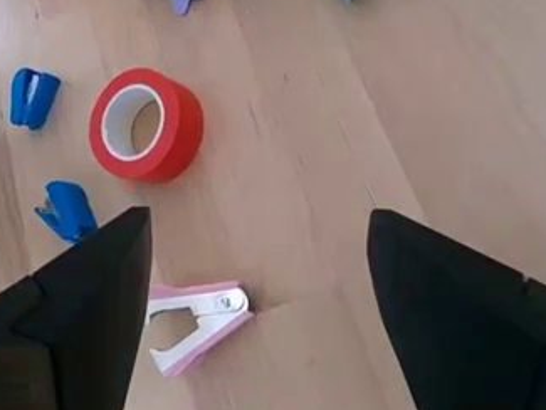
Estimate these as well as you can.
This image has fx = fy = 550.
axial distance tip to the pink staple remover: 4.9 in.
left-right and up-down from the gripper axis to the pink staple remover: Left by 0.4 in, then down by 4.4 in.
